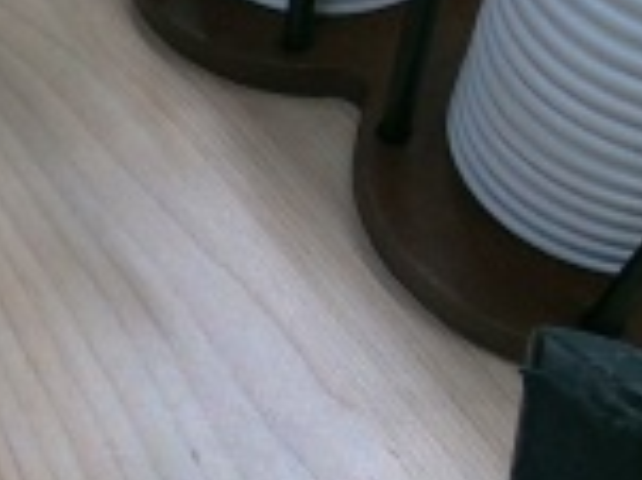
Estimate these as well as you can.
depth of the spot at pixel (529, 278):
21.0 cm
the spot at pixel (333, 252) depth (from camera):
22.3 cm
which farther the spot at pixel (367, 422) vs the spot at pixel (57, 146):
the spot at pixel (57, 146)
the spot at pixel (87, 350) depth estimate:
20.1 cm
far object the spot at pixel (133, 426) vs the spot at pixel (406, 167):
the spot at pixel (406, 167)
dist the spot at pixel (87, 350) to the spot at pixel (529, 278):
9.7 cm
